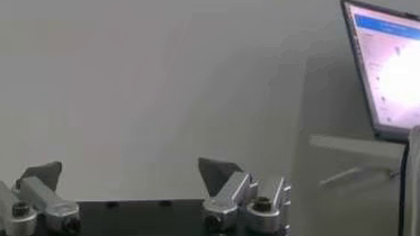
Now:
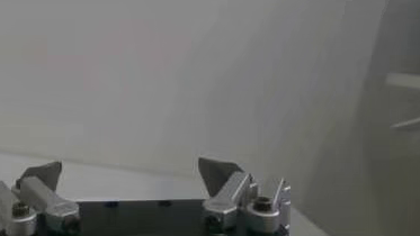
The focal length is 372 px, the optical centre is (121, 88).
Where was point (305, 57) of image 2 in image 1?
[240, 124]
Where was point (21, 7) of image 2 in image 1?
out of view
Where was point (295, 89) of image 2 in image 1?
[234, 153]
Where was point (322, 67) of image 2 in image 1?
[256, 132]
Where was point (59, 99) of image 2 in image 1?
[11, 174]
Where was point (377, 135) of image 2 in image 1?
[314, 192]
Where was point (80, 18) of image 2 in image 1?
[31, 97]
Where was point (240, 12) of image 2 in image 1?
[177, 86]
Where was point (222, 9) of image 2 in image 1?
[161, 84]
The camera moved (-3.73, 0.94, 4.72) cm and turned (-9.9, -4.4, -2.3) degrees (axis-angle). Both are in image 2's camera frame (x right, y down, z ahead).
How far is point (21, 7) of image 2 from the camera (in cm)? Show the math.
Same point in image 1: out of view, so can't triangulate
Depth ≈ 54.1 cm
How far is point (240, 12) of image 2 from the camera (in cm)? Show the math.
Same point in image 1: (177, 86)
Lens distortion: small
Corrected for the turn = (177, 86) rotated by (9.9, 4.4, 2.3) degrees = (209, 23)
Parallax in x = 209 - 240 = -31 px
Pixels from centre = 209 - 121 = 88 px
Depth = (focal length * move right - pixels from centre * move ahead) / parallax = (372 * (-3.73) - 88 * 4.72) / (-31) = (-1387.56 - 415.36) / (-31) = -1802.92 / (-31) = 58.2 cm
